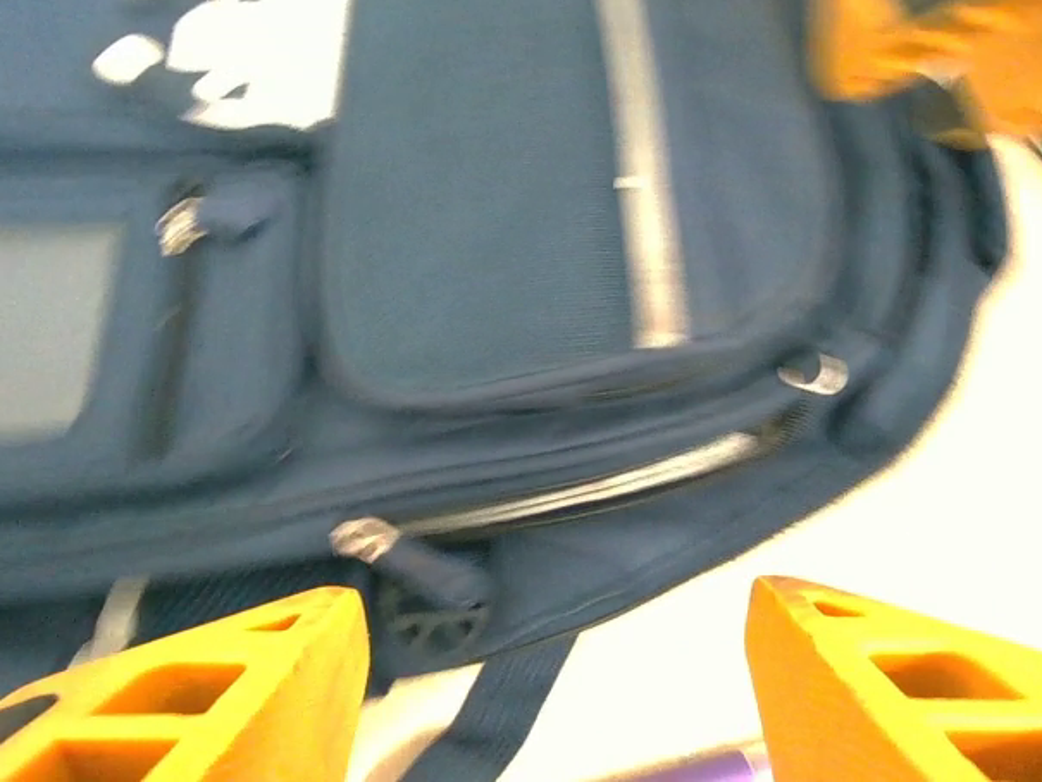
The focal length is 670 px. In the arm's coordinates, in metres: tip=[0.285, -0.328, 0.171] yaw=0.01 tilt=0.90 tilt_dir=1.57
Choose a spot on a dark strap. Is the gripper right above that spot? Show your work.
Dark strap: pixel (502, 713)
Going straight down, the gripper lands at: (542, 652)
Offset right in the image: about -0.013 m
Offset up in the image: about -0.018 m
Image right, in the arm's axes = (cos(yaw), sin(yaw)) = (cos(0.01), sin(0.01)) = (1.000, 0.010)
Image up, in the arm's axes = (-sin(yaw), cos(yaw)) = (-0.010, 1.000)
Move = offset right * image right + offset up * image up = -0.013 * (1.000, 0.010) + (-0.018) * (-0.010, 1.000) = (-0.013, -0.018) m
Goal = tip + move = (0.285, -0.328) + (-0.013, -0.018) = (0.272, -0.346) m
Distance to move = sqrt((-0.013)^2 + (-0.018)^2) = 0.022 m
Lined up (within 0.02 m)? 0.022 >= 0.02, so no
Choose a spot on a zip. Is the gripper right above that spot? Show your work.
Zip: pixel (586, 491)
Going straight down, the gripper lands at: (542, 652)
Offset right in the image: about 0.011 m
Offset up in the image: about 0.041 m
Image right, in the arm's axes = (cos(yaw), sin(yaw)) = (cos(0.01), sin(0.01)) = (1.000, 0.010)
Image up, in the arm's axes = (-sin(yaw), cos(yaw)) = (-0.010, 1.000)
Move = offset right * image right + offset up * image up = 0.011 * (1.000, 0.010) + 0.041 * (-0.010, 1.000) = (0.011, 0.041) m
Goal = tip + move = (0.285, -0.328) + (0.011, 0.041) = (0.296, -0.287) m
Distance to move = sqrt(0.011^2 + 0.041^2) = 0.042 m
Lined up (within 0.02 m)? 0.042 >= 0.02, so no
